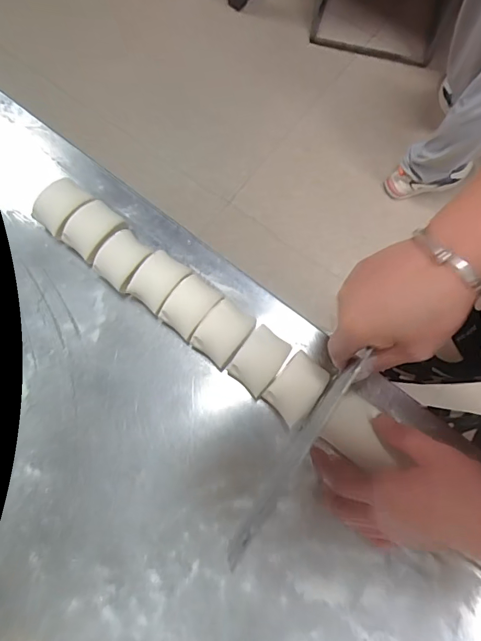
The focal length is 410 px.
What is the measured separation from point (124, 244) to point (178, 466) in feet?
0.72

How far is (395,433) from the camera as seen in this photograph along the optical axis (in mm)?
332

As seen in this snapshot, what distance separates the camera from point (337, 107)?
1373mm

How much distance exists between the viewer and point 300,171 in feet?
4.34

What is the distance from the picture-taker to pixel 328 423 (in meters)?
0.37

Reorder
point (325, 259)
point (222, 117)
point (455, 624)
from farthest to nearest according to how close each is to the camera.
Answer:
1. point (222, 117)
2. point (325, 259)
3. point (455, 624)

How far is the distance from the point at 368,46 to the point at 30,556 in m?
1.66

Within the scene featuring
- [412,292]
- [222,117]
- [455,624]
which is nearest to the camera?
[412,292]

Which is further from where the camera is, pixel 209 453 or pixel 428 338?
pixel 209 453

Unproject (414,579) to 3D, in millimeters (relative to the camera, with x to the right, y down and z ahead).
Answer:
(147, 219, 350)

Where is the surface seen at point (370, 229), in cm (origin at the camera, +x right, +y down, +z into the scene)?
(39.0, -27.1, 124.0)

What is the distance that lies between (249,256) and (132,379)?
867 millimetres

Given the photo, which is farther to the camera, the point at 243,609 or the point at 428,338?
the point at 243,609

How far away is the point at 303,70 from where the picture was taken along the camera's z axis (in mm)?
1397

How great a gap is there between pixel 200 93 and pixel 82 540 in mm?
1429

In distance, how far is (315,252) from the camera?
4.049 feet

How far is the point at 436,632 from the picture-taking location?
342 mm

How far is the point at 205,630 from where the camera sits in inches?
13.53

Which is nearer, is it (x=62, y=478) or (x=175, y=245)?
(x=62, y=478)

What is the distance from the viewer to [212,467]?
38.5cm

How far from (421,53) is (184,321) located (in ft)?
4.75

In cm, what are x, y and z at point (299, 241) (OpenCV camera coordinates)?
(17.9, -23.9, 124.9)

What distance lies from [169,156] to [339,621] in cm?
127.8
